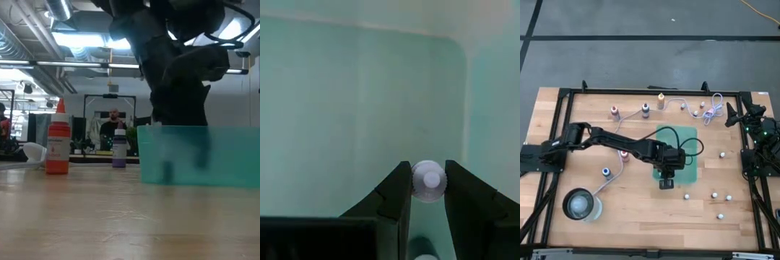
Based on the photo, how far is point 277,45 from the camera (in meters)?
0.152

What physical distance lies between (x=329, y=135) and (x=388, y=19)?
86 millimetres

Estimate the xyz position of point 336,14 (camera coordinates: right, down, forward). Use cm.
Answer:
(-3.5, -7.7, 15.6)

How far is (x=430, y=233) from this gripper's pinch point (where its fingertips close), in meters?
0.057

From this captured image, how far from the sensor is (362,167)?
5.77 inches

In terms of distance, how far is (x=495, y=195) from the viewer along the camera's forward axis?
0.070m

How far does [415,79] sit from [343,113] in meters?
0.052

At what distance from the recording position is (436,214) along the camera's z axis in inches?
5.72

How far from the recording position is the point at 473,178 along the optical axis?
84 millimetres

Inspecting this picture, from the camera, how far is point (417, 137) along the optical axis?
0.493 ft

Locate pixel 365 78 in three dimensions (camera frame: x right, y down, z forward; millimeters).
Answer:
(-16, -33, 153)

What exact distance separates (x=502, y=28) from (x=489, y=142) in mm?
82

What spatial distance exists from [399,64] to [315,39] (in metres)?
0.057

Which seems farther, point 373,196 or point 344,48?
point 344,48

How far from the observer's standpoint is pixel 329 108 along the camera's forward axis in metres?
0.149

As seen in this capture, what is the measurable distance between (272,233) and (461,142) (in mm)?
133

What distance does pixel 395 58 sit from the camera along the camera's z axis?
0.510 feet

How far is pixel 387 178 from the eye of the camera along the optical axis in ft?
0.281

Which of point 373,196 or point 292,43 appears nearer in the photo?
point 373,196

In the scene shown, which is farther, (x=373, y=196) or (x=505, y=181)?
(x=505, y=181)

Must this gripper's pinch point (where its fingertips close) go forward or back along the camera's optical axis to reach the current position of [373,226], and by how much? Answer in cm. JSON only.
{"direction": "back", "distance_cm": 7.4}

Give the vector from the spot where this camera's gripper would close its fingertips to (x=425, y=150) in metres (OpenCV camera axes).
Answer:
(0.008, -0.007, 0.041)

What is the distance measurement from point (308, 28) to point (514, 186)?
171mm

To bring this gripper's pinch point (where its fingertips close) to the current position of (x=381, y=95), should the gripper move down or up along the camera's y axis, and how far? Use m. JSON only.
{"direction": "up", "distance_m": 0.043}

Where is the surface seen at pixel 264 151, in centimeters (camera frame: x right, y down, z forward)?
(-7.6, 1.3, 14.5)
